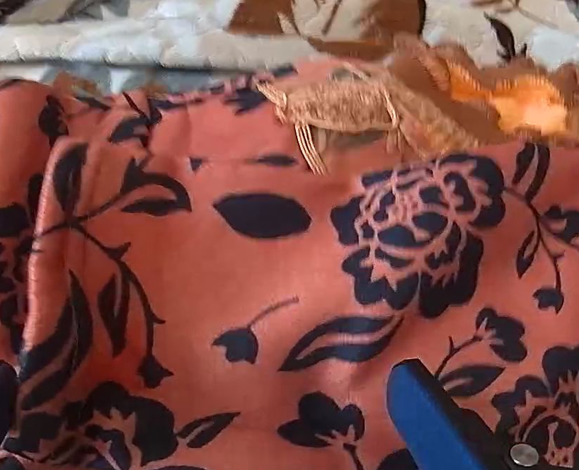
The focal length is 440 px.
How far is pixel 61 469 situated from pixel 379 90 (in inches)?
7.60

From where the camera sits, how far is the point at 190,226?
15.0 cm

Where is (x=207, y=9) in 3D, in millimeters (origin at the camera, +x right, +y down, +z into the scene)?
(-47, -145, 249)

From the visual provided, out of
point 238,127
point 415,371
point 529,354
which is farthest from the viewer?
point 238,127

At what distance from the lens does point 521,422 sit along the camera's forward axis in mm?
113

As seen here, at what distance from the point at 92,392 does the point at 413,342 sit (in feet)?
0.333

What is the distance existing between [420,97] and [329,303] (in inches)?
4.55

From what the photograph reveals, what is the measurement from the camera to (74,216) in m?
0.130

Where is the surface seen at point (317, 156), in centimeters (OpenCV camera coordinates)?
(1.2, -3.2, 17.6)

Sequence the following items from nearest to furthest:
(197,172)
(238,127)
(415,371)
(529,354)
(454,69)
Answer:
(415,371) < (529,354) < (197,172) < (238,127) < (454,69)

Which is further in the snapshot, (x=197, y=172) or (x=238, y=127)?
(x=238, y=127)

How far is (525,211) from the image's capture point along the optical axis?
0.502ft

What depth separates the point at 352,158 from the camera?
0.581 ft

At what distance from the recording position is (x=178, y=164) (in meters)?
0.157

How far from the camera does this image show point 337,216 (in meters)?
0.160

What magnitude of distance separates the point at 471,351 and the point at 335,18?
0.208m

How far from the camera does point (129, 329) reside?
128 millimetres

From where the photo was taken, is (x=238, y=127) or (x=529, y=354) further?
(x=238, y=127)

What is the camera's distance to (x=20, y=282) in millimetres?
127

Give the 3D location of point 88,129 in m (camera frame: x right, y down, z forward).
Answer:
(-0.090, -0.049, 0.178)

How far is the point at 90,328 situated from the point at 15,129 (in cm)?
9.2

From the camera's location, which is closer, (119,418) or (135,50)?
(119,418)

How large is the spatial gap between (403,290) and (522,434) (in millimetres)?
62
